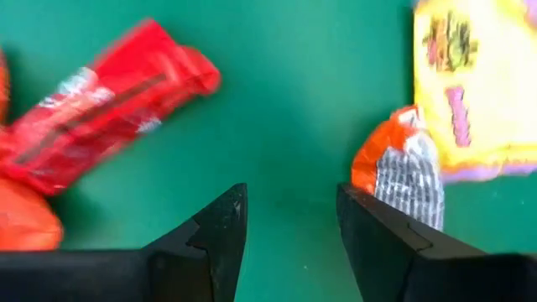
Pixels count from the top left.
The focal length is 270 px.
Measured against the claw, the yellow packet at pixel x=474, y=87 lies right.
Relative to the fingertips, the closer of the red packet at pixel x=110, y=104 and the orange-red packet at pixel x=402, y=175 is the orange-red packet.
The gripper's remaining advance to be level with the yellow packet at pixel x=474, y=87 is 0.6 inches.
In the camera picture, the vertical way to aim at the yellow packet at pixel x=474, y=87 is up.
